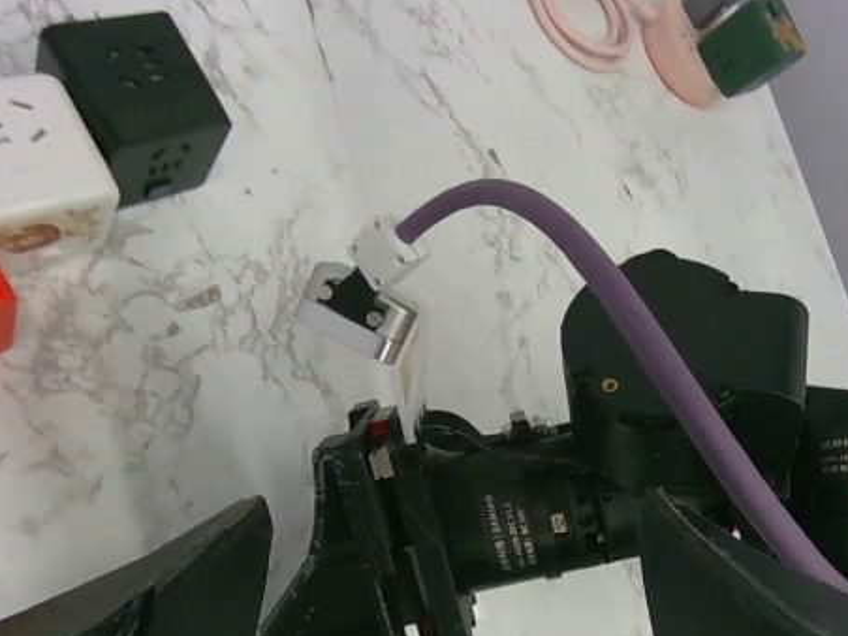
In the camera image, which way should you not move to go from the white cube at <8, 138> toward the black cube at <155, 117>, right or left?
left

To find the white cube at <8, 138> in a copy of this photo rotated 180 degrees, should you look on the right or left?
right

